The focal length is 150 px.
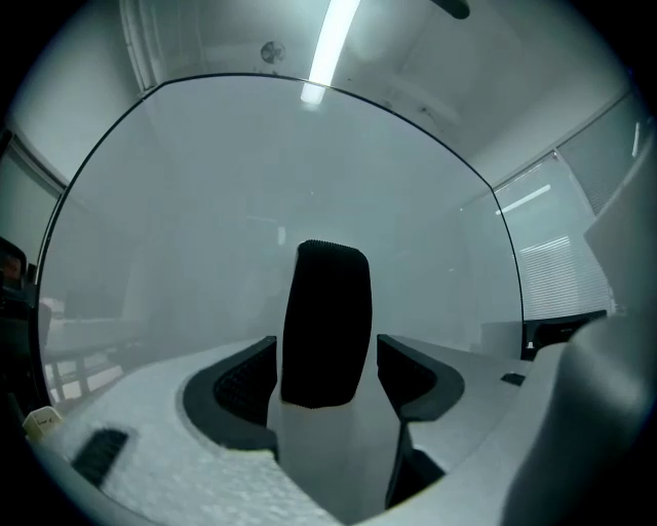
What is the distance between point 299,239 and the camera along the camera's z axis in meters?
0.124

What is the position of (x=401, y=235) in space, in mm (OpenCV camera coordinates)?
(81, -30, 162)

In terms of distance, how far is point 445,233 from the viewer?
0.194 metres

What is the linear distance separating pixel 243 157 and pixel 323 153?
0.089 meters

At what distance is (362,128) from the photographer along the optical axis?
207mm

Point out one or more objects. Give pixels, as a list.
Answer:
- eraser (325,324)

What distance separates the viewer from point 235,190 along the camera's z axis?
11.8cm

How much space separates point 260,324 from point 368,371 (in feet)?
0.316

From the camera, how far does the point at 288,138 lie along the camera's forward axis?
0.153 m

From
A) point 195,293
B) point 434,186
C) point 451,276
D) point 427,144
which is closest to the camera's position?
point 195,293

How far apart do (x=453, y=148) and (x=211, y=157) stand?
623 mm

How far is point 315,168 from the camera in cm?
15.0

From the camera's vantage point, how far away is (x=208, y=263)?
0.323 feet

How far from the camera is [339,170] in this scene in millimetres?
160

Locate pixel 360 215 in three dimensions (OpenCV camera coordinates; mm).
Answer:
(32, -48, 151)

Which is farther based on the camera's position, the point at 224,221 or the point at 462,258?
the point at 462,258

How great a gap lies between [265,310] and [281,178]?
120 mm

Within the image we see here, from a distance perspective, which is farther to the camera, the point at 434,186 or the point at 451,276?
the point at 434,186
